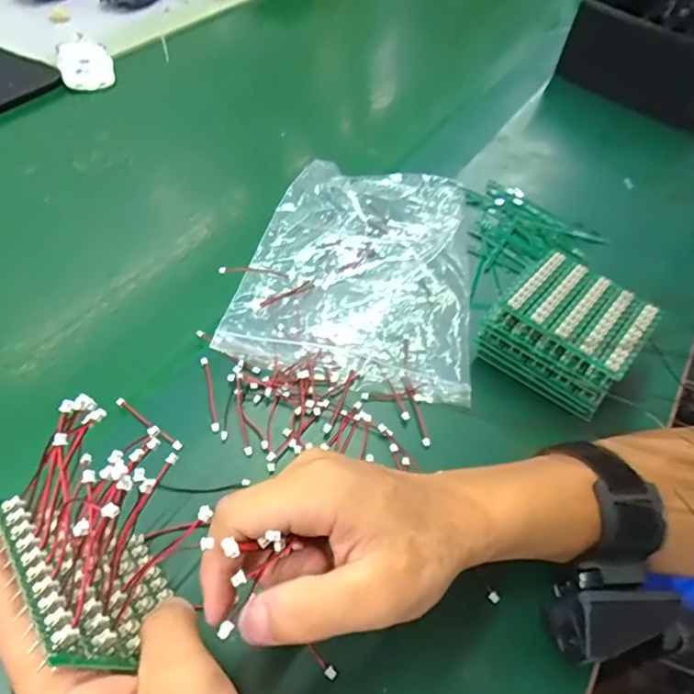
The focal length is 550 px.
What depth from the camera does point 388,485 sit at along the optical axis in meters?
0.231

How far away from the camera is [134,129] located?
564mm

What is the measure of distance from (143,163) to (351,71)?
2.427ft

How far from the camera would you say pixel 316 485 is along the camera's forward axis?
217 mm

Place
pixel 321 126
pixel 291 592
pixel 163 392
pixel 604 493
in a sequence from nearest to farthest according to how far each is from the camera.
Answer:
pixel 291 592, pixel 604 493, pixel 163 392, pixel 321 126

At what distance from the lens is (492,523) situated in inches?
9.58

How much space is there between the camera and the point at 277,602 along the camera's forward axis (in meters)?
0.203

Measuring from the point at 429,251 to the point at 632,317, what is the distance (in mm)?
161

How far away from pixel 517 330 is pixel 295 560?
217mm

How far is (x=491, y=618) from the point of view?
29.3 cm

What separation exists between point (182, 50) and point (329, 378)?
54.4 cm

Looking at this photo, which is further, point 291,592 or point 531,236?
point 531,236

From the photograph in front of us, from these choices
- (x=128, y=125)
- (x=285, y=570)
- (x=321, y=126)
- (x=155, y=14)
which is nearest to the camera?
(x=285, y=570)

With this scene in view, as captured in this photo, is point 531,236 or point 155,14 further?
point 155,14

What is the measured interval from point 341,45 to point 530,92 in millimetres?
547

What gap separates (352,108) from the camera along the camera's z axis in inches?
46.92

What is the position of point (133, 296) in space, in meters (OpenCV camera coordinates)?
(-0.161, -0.039, 0.419)

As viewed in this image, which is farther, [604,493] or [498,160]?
[498,160]

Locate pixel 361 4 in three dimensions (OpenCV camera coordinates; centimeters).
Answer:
(2.7, -64.3, 104.0)

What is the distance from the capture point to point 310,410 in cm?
35.6

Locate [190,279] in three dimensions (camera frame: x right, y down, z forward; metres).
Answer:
(-0.119, -0.051, 0.421)

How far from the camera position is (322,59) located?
1.113 metres

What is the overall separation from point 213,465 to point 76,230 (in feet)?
0.962
